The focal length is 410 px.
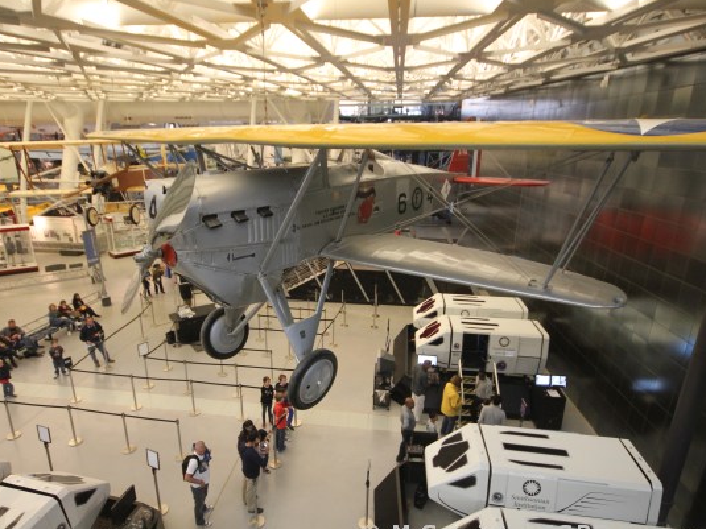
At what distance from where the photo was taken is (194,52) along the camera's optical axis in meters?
10.0

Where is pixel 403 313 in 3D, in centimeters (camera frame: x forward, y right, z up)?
(1154, 137, -136)

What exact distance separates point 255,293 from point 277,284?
1.01 ft

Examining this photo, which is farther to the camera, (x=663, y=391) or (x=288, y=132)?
(x=663, y=391)

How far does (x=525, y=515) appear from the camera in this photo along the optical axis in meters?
3.93

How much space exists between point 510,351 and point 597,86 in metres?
5.28

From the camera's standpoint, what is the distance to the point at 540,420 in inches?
280

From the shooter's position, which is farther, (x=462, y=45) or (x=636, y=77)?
(x=462, y=45)

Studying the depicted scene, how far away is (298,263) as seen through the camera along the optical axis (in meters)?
4.86

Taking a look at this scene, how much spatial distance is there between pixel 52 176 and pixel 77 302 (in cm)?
2578

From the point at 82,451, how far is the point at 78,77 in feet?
38.5

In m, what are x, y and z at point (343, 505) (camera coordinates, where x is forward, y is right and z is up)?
(5.33, -0.13, -3.14)

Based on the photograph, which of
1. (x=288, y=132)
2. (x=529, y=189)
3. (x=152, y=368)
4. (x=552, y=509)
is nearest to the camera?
(x=288, y=132)

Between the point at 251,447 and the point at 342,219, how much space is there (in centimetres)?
306

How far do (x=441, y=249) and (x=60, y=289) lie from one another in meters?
13.1

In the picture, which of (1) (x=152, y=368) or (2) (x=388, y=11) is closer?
(2) (x=388, y=11)

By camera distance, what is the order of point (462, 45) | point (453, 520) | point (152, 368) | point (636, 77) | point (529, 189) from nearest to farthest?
1. point (453, 520)
2. point (636, 77)
3. point (152, 368)
4. point (529, 189)
5. point (462, 45)

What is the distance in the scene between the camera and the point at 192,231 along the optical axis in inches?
155

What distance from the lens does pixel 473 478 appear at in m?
4.48

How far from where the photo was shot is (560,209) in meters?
9.29

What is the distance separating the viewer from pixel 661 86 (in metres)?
6.02

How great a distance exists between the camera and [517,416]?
724 centimetres

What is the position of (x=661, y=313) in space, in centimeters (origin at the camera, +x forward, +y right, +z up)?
(570, 409, -65)
